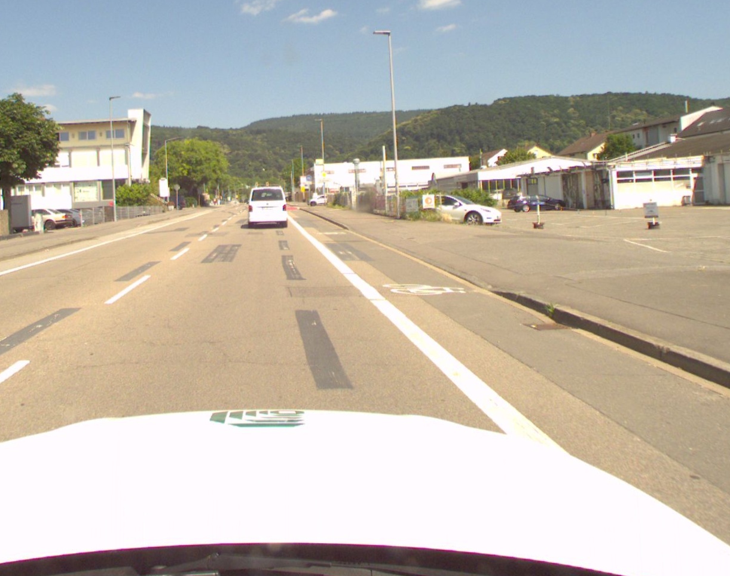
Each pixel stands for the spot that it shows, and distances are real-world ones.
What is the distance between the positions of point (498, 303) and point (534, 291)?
567 millimetres

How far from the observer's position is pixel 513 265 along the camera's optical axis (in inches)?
465

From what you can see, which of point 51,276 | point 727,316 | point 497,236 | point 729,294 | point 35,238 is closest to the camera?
point 727,316

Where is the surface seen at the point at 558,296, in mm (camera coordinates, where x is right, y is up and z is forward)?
(2470, -50, 8586)

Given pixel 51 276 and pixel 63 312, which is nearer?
pixel 63 312

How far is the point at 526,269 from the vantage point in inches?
440

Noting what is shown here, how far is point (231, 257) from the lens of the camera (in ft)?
46.3

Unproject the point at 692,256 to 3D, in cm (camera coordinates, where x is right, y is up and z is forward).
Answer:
(612, 74, 1276)

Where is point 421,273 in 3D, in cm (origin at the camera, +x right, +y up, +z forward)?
(98, 31, 1174)

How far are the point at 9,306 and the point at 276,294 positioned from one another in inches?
160

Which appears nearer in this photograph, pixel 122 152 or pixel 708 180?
pixel 708 180

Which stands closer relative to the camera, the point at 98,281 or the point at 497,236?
the point at 98,281

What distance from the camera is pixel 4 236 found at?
2273 centimetres

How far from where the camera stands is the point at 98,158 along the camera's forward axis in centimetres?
6346

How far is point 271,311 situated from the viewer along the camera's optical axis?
7651mm

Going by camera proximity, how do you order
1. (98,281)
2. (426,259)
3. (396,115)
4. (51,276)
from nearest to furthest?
(98,281) → (51,276) → (426,259) → (396,115)

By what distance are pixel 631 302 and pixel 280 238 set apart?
45.5 ft

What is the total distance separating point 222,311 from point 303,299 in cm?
146

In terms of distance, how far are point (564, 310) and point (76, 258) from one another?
1284 cm

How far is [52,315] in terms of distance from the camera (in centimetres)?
722

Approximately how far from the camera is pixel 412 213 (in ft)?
89.1

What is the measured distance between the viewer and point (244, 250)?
16150mm

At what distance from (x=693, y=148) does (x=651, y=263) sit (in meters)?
49.4
